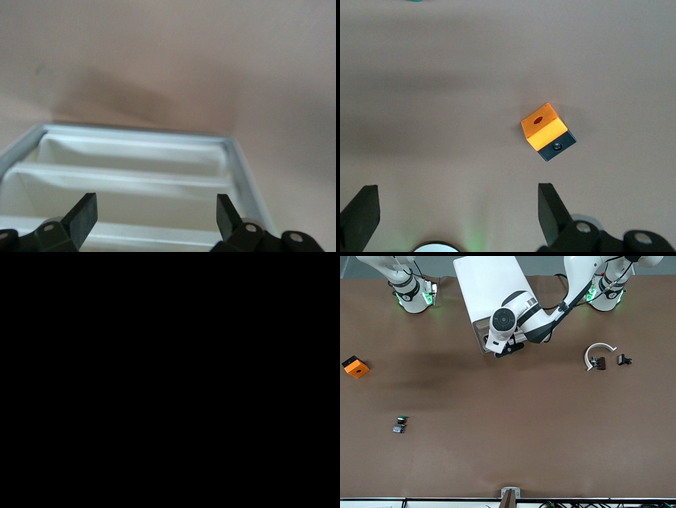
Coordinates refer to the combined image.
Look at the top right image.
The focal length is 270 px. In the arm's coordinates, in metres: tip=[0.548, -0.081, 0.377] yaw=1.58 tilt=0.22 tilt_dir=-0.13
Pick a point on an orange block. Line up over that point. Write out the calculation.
Orange block: at (546, 131)
Going straight down, the gripper lands at: (474, 56)
Error right in the image ~ 0.133 m
Error up in the image ~ -0.126 m
Image right, in the arm's axes = (cos(yaw), sin(yaw)) = (cos(1.58), sin(1.58)) = (-0.009, 1.000)
Image up, in the arm's axes = (-sin(yaw), cos(yaw)) = (-1.000, -0.009)
Move = error right * image right + error up * image up = 0.133 * (-0.009, 1.000) + (-0.126) * (-1.000, -0.009) = (0.125, 0.134) m
Goal = tip + move = (0.548, -0.081) + (0.125, 0.134) = (0.673, 0.053) m
Length of the move = sqrt(0.125**2 + 0.134**2) = 0.183 m
Lined up to begin with (within 0.02 m)? 0.183 >= 0.02, so no
